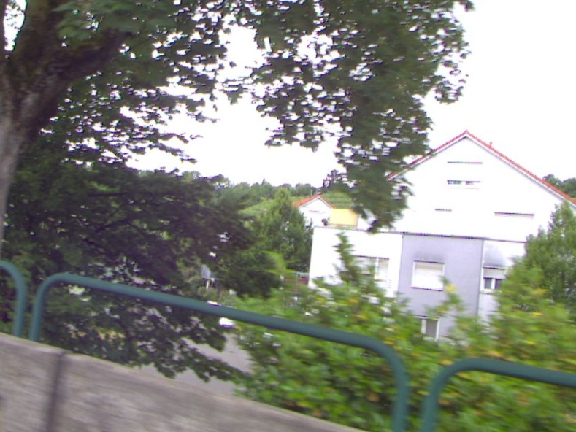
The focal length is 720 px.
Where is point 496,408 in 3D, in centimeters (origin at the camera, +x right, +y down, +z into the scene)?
(136, 123, 503)

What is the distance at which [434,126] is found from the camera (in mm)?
10712

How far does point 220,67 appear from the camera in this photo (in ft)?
21.9

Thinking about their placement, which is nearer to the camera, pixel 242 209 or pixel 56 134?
pixel 56 134

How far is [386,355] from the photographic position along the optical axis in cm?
437

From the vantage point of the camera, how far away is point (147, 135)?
32.5 ft

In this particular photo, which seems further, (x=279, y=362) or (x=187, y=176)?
(x=187, y=176)

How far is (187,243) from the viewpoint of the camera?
389 inches

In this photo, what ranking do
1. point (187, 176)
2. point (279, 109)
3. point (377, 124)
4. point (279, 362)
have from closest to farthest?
point (279, 362) → point (377, 124) → point (279, 109) → point (187, 176)

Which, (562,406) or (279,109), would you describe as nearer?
(562,406)

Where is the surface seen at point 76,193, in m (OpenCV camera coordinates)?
(-2.68, -0.28, 8.83)

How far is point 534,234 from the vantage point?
38.6m

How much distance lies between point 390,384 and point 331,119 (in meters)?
3.28

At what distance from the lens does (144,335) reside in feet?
32.0

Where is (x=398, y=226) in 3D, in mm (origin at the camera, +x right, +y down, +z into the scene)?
(946, 96, 6580)

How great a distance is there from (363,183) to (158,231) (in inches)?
169

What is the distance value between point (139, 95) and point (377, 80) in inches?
218

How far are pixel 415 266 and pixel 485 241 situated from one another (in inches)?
145

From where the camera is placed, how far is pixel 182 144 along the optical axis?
9.89 meters

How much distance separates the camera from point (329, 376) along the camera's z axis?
5.24 meters

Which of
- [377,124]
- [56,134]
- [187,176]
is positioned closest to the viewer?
[377,124]

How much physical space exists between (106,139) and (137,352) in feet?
9.62

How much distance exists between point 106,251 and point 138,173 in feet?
4.07
